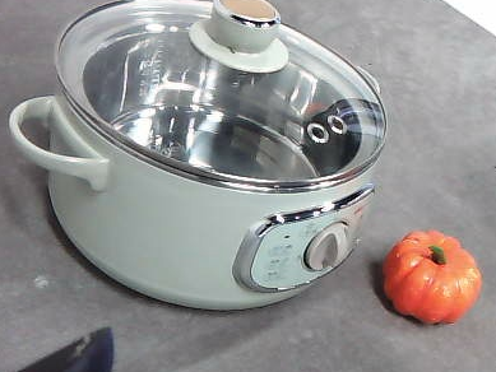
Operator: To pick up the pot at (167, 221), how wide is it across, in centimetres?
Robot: 24.5 cm, roughly.
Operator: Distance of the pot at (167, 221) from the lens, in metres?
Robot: I'd say 0.360 m.
